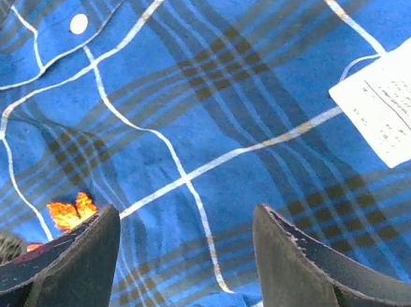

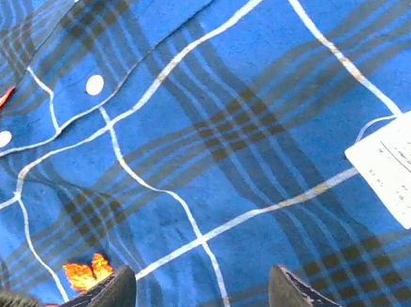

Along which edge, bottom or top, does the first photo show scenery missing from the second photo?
Bottom
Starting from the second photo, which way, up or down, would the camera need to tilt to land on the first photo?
Down
